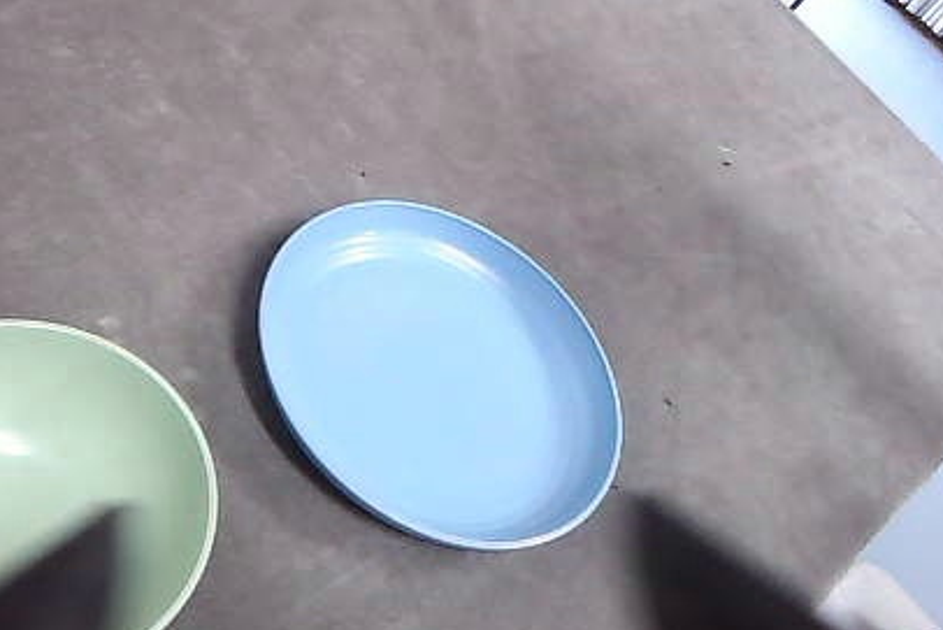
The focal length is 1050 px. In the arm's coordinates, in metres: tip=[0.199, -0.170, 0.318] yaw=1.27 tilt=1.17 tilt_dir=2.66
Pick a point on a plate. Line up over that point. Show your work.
Plate: at (435, 373)
Spot straight below the gripper: below the image
Error right in the image ≈ 0.140 m
Error up in the image ≈ 0.274 m
Image right, in the arm's axes = (cos(yaw), sin(yaw)) = (cos(1.27), sin(1.27)) = (0.296, 0.955)
Image up, in the arm's axes = (-sin(yaw), cos(yaw)) = (-0.955, 0.296)
Move = error right * image right + error up * image up = 0.140 * (0.296, 0.955) + 0.274 * (-0.955, 0.296) = (-0.220, 0.215) m
Goal = tip + move = (0.199, -0.170) + (-0.220, 0.215) = (-0.021, 0.045) m
Distance to move = sqrt((-0.220)^2 + 0.215^2) = 0.308 m
Lined up before the move (within 0.02 m)? 0.308 >= 0.02, so no
